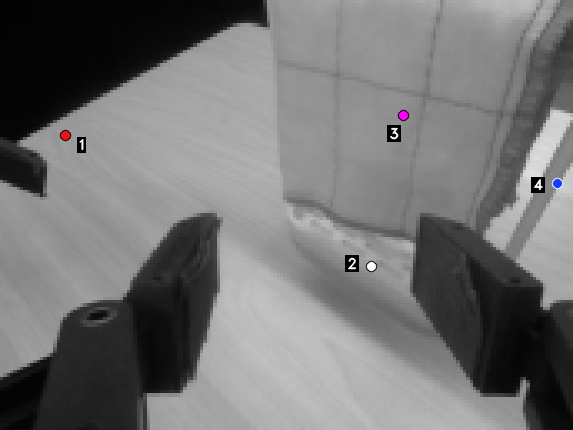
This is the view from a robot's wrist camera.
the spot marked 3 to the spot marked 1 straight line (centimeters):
42.6
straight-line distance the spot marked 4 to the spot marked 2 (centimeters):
12.3
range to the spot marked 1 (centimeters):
45.7
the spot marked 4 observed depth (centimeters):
17.0
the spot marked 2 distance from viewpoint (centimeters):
26.5
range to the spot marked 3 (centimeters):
17.5
